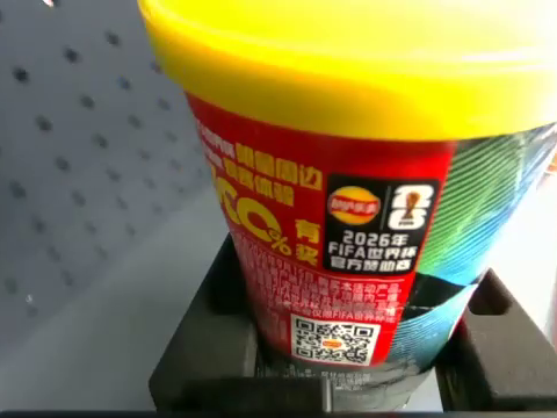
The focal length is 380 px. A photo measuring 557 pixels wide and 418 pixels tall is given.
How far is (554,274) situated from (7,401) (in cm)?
36.7

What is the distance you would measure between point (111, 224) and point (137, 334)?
0.078 meters

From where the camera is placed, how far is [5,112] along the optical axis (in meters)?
0.189

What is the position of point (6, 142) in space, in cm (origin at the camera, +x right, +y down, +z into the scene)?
(-13.2, -3.2, 19.7)

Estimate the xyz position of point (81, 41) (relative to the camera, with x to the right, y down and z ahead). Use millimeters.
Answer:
(-100, -86, 204)

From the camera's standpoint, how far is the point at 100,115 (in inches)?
9.30

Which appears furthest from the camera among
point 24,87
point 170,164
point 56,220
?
point 170,164

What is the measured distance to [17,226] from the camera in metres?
0.217

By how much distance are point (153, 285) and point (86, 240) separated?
0.168 feet

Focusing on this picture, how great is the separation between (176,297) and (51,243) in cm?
8.1

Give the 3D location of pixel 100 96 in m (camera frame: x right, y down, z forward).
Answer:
(-0.103, -0.065, 0.230)

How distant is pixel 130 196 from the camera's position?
278 millimetres

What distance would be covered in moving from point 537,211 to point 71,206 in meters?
0.373

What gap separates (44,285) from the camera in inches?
9.37

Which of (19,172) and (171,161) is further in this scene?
(171,161)

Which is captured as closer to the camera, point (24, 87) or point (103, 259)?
point (24, 87)

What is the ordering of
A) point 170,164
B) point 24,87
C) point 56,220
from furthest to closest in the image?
point 170,164, point 56,220, point 24,87

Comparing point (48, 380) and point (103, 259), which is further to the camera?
point (103, 259)

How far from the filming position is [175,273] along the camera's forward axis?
10.82 inches

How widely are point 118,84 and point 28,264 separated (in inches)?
4.58

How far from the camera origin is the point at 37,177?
0.718 feet

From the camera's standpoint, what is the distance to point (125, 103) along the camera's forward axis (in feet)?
0.819

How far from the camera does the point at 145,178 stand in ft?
0.935
